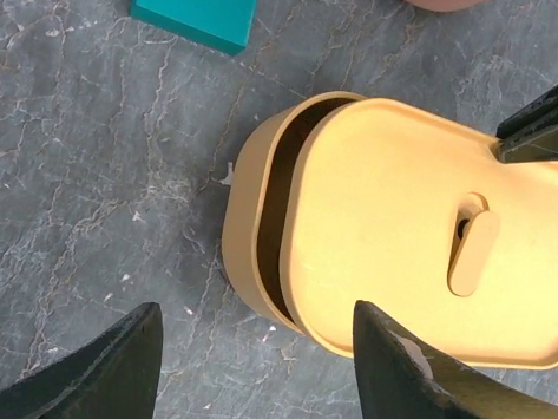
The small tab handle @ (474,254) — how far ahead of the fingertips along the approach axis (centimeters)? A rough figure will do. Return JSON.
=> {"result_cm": 6}
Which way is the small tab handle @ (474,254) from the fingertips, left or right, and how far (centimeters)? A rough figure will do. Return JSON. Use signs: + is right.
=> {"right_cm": 10}
